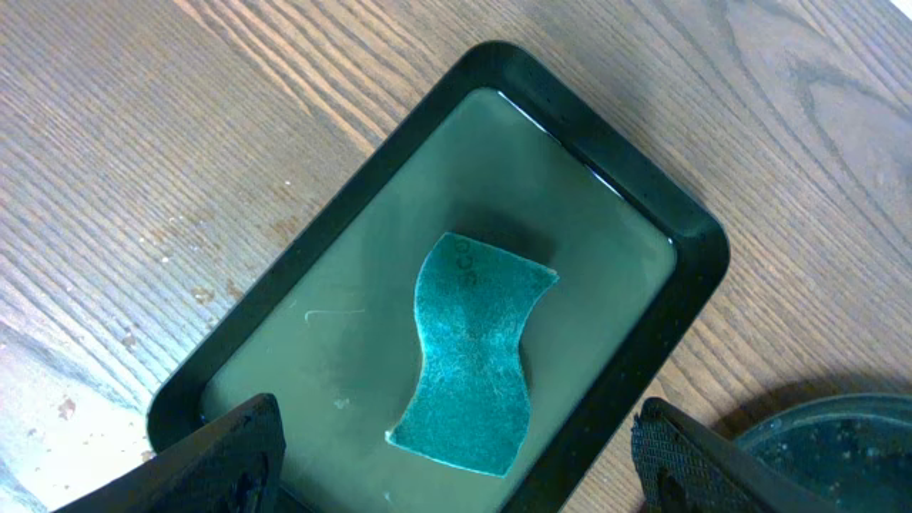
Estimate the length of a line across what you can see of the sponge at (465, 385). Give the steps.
Physical size: about 11.4 cm
Edges: (450, 464), (494, 247)
Size in the image = sqrt((494 - 450)^2 + (464 - 247)^2) = 221 px
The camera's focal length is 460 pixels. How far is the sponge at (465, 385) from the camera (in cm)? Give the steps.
Depth = focal length * physical size / size in the image = 460 * 11.4 / 221 = 23.7 cm
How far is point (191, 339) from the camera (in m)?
0.250
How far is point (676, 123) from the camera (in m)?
0.305
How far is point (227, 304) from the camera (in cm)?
25.4
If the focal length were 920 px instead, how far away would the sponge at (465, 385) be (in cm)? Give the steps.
Depth = focal length * physical size / size in the image = 920 * 11.4 / 221 = 47.5 cm
